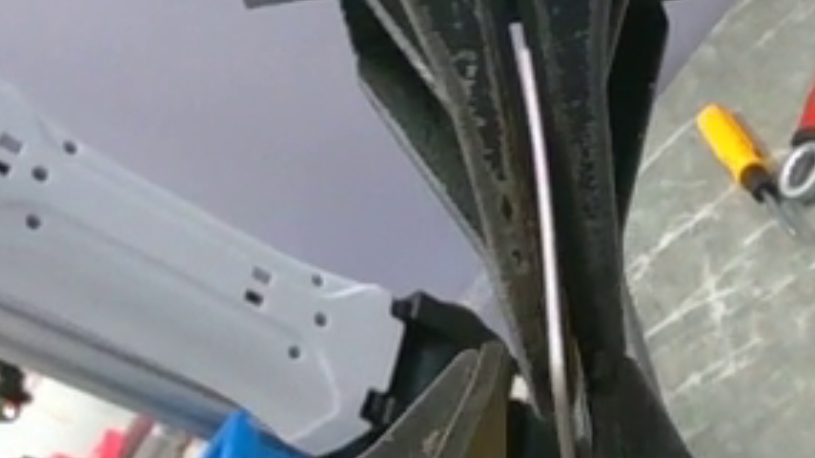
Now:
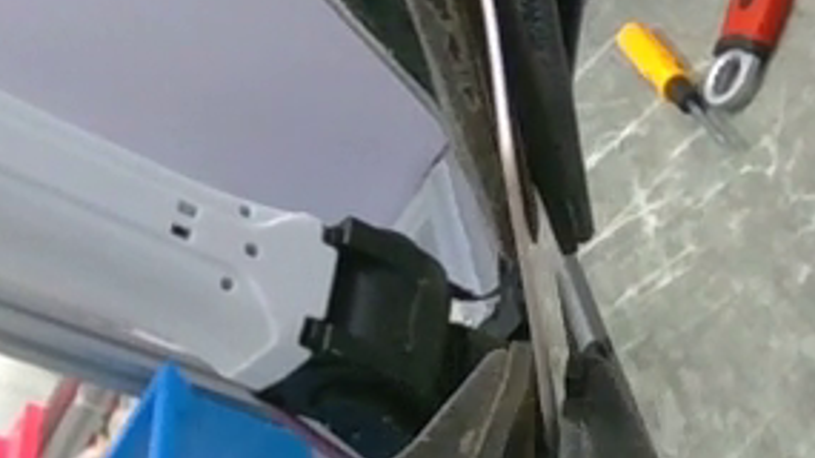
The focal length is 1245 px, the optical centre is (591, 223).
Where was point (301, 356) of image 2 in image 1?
[360, 428]
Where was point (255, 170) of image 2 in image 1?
[331, 237]
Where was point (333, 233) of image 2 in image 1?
[401, 306]
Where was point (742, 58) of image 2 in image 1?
out of view
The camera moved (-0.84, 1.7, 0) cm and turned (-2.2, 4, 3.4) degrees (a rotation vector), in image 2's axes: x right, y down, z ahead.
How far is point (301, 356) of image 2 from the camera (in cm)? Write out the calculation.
In image 1: (360, 428)
Lens distortion: small
Without the rotation = (360, 428) rotated by (2.2, -4, -3.4) degrees = (282, 398)
Parallax in y = 398 − 356 = 42 px
Pixels from centre = 398 − 223 = 175 px
Depth = (focal length × move down − pixels from centre × move ahead) / parallax = (1245 × 1.7 − 175 × 0) / 42 = (2116.5 − 0) / 42 = 2116.5 / 42 = 50.4 cm
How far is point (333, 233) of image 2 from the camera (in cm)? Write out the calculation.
In image 1: (401, 306)
Lens distortion: small
Without the rotation = (401, 306) rotated by (2.2, -4, -3.4) degrees = (315, 273)
Parallax in y = 273 − 233 = 40 px
Pixels from centre = 273 − 223 = 50 px
Depth = (focal length × move down − pixels from centre × move ahead) / parallax = (1245 × 1.7 − 50 × 0) / 40 = (2116.5 − 0) / 40 = 2116.5 / 40 = 52.9 cm
